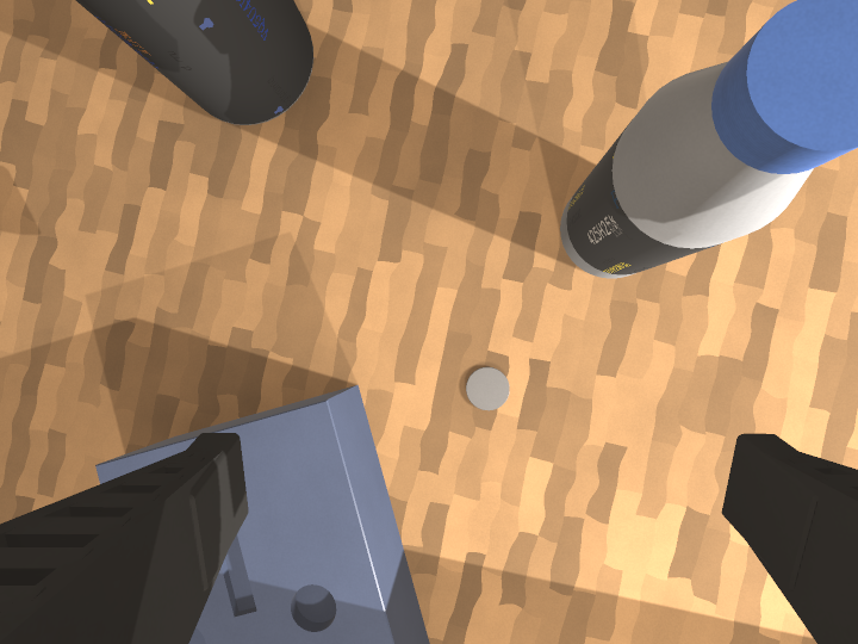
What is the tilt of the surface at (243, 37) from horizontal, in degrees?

90

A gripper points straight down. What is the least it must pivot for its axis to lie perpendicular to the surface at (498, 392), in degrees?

0

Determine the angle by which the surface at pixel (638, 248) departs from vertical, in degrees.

0

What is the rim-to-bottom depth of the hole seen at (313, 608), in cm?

0.6

